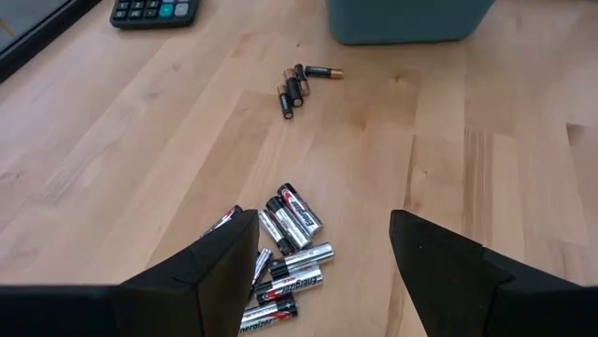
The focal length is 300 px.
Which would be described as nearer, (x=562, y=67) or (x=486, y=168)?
(x=486, y=168)

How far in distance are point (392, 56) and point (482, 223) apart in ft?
0.72

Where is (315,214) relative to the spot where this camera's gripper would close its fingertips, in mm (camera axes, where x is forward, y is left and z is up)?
(140, -1, -16)

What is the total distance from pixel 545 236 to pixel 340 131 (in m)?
0.19

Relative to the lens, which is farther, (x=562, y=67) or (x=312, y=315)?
(x=562, y=67)

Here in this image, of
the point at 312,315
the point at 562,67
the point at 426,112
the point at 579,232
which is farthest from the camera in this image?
the point at 562,67

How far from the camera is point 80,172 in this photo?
295mm

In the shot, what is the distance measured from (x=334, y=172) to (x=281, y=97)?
106mm

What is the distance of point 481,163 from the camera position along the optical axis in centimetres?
28.0

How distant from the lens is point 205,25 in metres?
0.42

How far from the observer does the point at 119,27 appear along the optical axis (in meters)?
0.42

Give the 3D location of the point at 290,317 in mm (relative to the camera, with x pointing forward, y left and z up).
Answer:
(216, 8, -104)

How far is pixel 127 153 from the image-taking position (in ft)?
1.00

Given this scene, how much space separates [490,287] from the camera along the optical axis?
0.200 ft

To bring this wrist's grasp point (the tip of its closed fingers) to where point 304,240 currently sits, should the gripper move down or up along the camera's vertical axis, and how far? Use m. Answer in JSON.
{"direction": "down", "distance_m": 0.034}

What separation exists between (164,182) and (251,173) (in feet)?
0.27

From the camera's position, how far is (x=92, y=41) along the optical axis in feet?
1.37

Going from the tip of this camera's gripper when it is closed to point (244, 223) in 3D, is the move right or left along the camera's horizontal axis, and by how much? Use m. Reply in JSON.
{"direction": "left", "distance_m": 0.027}

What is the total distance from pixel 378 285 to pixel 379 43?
29.1 centimetres

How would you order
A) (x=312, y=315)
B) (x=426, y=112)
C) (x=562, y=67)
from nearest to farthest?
(x=312, y=315) → (x=426, y=112) → (x=562, y=67)

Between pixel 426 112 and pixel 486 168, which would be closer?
pixel 486 168

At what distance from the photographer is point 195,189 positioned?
278mm

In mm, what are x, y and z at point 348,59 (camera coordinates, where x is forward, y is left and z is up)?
(367, -56, 137)

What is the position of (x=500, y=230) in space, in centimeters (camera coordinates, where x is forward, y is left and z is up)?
(24.4, -16.1, -4.8)

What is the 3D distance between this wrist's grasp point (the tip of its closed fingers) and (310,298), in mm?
135

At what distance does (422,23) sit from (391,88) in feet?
0.30

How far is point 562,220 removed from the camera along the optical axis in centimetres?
24.6
